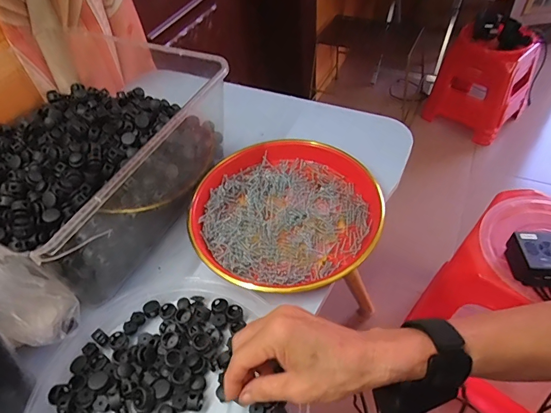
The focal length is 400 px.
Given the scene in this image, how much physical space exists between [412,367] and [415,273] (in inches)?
38.68

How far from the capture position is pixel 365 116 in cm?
62.1

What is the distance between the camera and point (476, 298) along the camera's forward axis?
2.265 ft

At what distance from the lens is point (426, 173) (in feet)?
5.432

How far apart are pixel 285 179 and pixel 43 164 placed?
27.4cm

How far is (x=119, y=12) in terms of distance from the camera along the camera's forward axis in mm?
596

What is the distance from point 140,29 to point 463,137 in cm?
135.0

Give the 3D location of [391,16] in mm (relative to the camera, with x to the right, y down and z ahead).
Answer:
(458, -750, 1575)

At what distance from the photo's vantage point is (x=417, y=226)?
5.570 ft

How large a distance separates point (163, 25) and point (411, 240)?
4.091 ft

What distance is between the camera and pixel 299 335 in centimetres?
29.2

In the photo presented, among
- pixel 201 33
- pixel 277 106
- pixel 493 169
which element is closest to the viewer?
pixel 277 106

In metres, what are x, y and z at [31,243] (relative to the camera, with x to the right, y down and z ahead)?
(-0.233, 0.036, 0.380)

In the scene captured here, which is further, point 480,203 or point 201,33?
point 480,203

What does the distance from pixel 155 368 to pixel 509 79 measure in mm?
1671

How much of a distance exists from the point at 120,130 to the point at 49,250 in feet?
0.693

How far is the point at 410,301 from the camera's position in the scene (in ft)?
3.773

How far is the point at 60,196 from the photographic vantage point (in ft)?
1.307

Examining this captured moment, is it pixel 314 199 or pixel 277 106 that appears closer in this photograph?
pixel 314 199

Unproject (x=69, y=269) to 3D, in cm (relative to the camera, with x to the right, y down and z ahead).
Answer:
(-20.2, 6.1, 39.0)

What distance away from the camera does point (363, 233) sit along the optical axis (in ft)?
1.475

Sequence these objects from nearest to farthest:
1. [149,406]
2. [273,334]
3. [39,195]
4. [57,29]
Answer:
1. [273,334]
2. [149,406]
3. [39,195]
4. [57,29]

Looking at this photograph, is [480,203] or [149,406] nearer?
[149,406]
